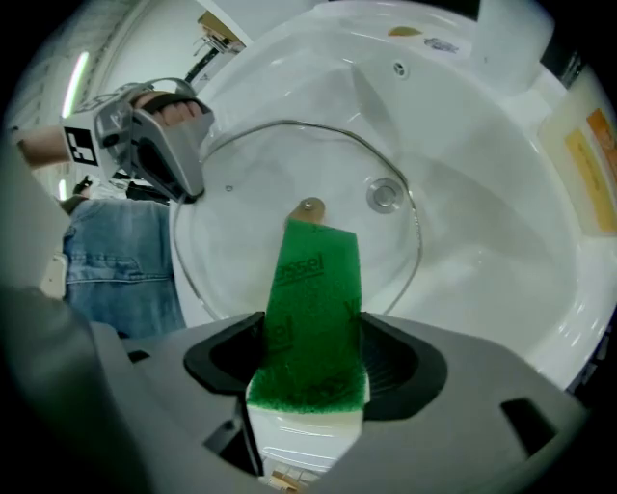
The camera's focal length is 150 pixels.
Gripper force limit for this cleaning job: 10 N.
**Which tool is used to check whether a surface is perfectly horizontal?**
A spirit level

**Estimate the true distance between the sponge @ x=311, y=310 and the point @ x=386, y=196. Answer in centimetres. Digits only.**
20.7

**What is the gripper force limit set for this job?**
The gripper force limit is 10 N.

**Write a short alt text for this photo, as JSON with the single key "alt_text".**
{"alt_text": "Wrist-camera view of a gripper holding a green scouring pad above a white sink"}

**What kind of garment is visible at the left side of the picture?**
It is a piece of blue denim clothing.

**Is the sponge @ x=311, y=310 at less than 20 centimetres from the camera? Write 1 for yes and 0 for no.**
1

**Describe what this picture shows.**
A gripper holds a green scouring sponge over a white basin, while a person in denim holds another grey device at the left.

